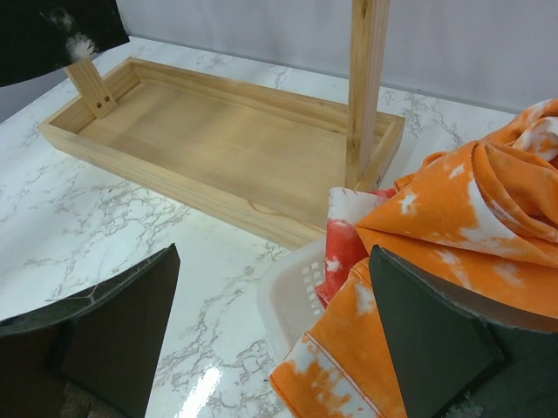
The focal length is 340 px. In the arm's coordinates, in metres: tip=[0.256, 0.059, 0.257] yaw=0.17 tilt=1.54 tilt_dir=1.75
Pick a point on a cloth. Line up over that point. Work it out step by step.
Cloth: pixel (472, 218)
Going straight down, the gripper lands at: (304, 382)
Gap right in the image: about 0.108 m
Gap up in the image: about 0.038 m
Image right, in the arm's axes = (cos(yaw), sin(yaw)) = (cos(0.17), sin(0.17)) = (0.986, 0.169)
Image up, in the arm's axes = (-sin(yaw), cos(yaw)) = (-0.169, 0.986)
Move = gap right * image right + gap up * image up = 0.108 * (0.986, 0.169) + 0.038 * (-0.169, 0.986) = (0.100, 0.056) m
Goal = tip + move = (0.256, 0.059) + (0.100, 0.056) = (0.356, 0.115) m
Distance to move = sqrt(0.100^2 + 0.056^2) = 0.115 m
Lined up before moving (within 0.02 m)? 0.115 >= 0.02, so no
